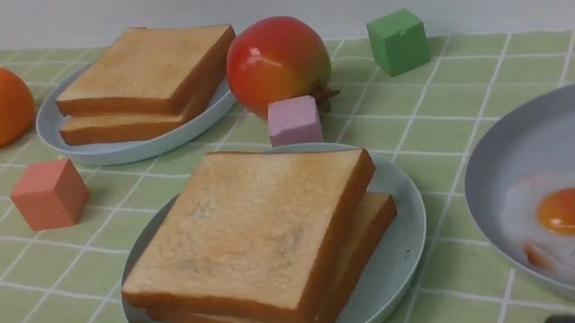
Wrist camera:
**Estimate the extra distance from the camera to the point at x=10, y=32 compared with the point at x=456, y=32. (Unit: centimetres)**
Around 23.4 centimetres, I think.

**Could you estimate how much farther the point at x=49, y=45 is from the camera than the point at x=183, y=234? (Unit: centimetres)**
Estimated 40.6 centimetres.

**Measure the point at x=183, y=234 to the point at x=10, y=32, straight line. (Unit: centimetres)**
My estimate is 52.2 centimetres.

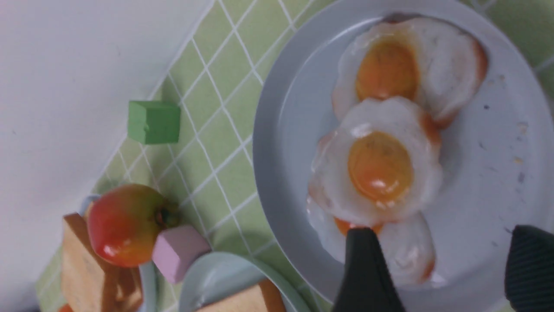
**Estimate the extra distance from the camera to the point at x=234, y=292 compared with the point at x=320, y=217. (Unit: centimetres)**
Around 8.5 centimetres, I think.

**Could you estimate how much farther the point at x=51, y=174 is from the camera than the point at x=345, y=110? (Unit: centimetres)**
Estimated 23.6 centimetres.

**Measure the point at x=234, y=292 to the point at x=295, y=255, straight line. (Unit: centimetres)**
My estimate is 10.8 centimetres.

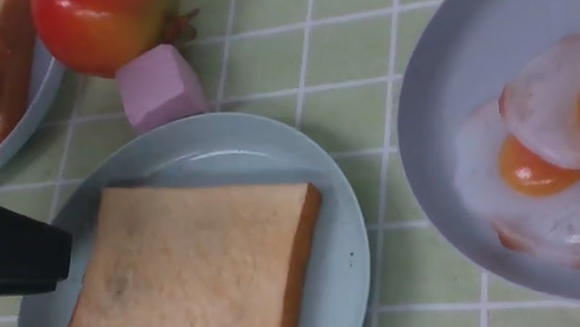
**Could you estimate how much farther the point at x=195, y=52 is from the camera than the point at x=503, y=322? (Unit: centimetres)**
Estimated 14.3 centimetres.

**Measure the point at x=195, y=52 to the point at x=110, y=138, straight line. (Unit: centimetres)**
My estimate is 6.9 centimetres.

